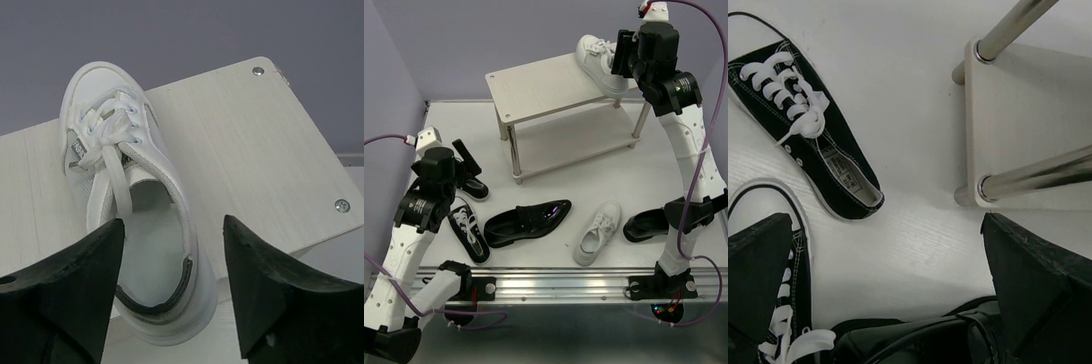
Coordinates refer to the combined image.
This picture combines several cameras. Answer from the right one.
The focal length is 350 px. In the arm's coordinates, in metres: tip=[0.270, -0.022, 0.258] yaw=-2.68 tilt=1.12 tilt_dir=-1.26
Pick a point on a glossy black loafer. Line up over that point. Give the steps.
Glossy black loafer: pixel (925, 356)
Going straight down, the gripper lands at: (829, 242)
Error right in the image: about 0.099 m
Error up in the image: about -0.116 m
Image right, in the arm's axes = (cos(yaw), sin(yaw)) = (cos(-2.68), sin(-2.68)) = (-0.895, -0.445)
Image up, in the arm's axes = (-sin(yaw), cos(yaw)) = (0.445, -0.895)
Move = error right * image right + error up * image up = 0.099 * (-0.895, -0.445) + (-0.116) * (0.445, -0.895) = (-0.140, 0.060) m
Target = tip + move = (0.270, -0.022) + (-0.140, 0.060) = (0.130, 0.038) m
Length of the move = sqrt((-0.140)^2 + 0.060^2) = 0.152 m
Already lined up (within 0.02 m)? 0.152 >= 0.02, so no
